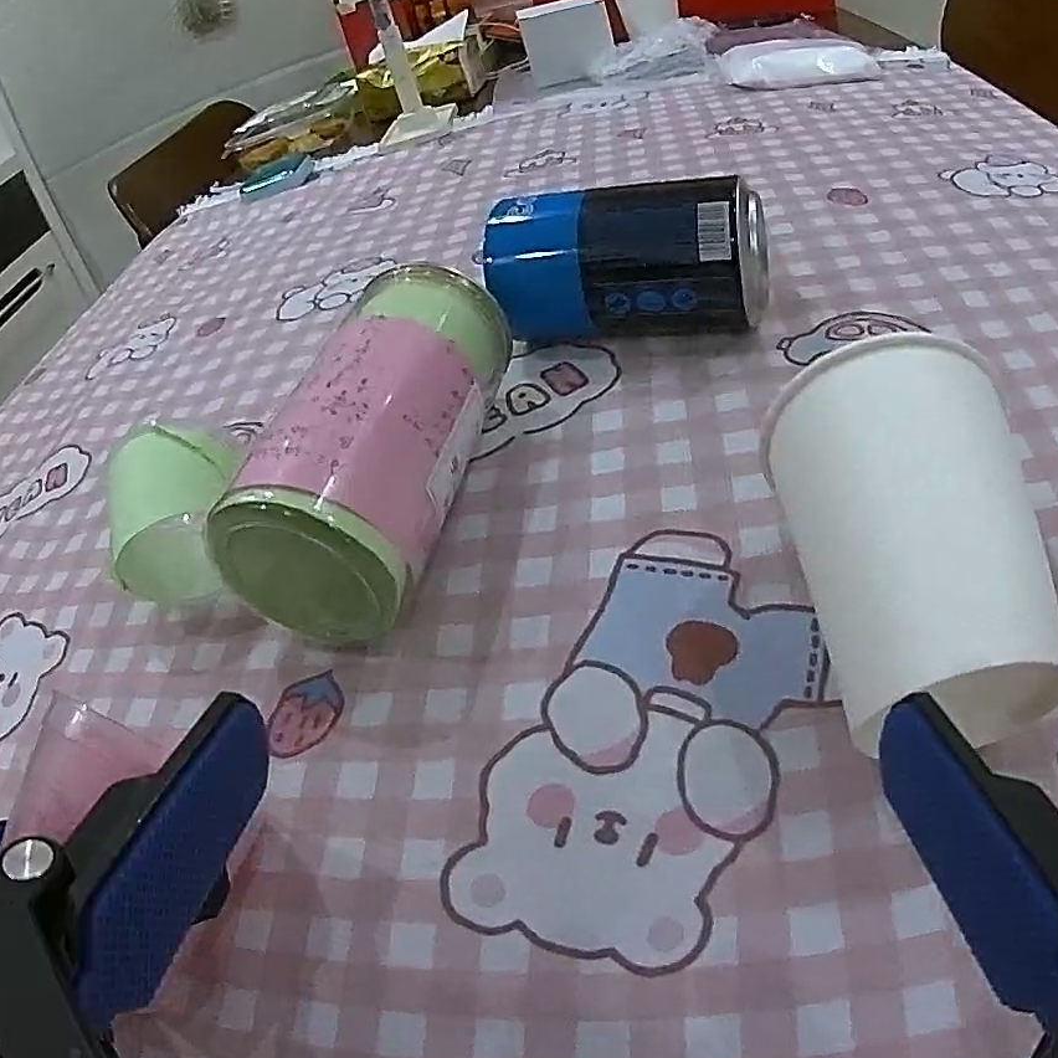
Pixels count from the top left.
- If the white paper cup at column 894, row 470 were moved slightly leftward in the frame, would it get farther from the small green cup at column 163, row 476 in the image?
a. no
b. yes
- a
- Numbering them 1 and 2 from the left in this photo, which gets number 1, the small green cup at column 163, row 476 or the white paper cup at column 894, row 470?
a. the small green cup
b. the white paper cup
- a
